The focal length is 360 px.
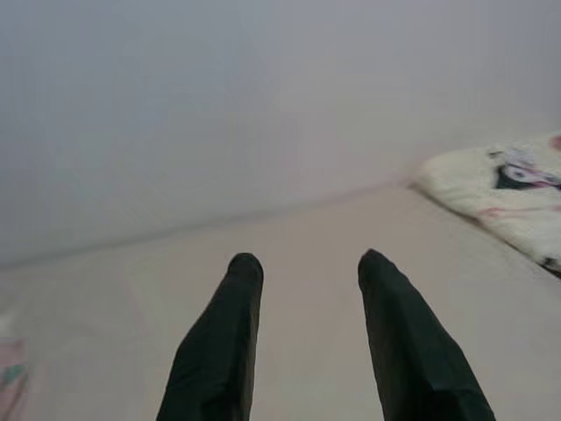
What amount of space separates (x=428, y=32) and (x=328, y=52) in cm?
24.6

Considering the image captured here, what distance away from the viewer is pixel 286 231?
81.7 centimetres

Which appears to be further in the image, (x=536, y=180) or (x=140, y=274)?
(x=536, y=180)

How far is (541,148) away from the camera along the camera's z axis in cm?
96.9

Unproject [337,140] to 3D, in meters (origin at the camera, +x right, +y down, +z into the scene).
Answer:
(0.127, -0.166, 0.860)

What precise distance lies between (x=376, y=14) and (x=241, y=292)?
0.85 m

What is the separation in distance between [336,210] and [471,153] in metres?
0.38

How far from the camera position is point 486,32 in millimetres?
854

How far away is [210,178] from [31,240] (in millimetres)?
424

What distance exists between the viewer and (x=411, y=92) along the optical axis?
865mm

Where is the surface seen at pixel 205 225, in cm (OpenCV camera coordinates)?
(-18.8, 3.7, 86.2)

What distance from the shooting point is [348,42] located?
2.567ft

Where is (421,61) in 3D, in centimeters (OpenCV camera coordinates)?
(32.3, -34.9, 84.0)

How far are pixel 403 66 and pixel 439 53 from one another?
96 mm

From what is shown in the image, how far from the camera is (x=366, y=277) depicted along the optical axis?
0.10 metres

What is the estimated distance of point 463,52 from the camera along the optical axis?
2.818ft

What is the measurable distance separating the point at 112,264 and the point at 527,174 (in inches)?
39.48

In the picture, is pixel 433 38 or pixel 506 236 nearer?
pixel 506 236

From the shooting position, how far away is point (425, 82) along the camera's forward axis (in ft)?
2.83

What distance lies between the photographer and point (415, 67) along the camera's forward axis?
84.2 centimetres

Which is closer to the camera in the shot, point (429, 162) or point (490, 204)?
point (490, 204)
